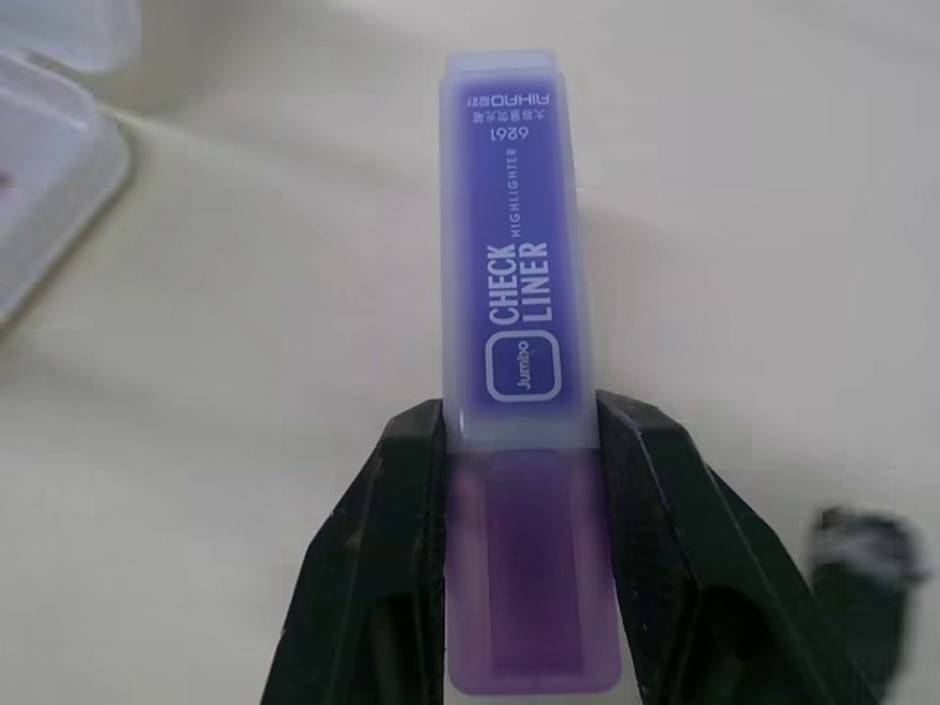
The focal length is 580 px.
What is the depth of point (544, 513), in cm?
8.3
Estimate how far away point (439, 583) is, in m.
0.076
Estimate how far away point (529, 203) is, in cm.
9.6
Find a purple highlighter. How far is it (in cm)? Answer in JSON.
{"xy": [530, 580], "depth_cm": 8.2}
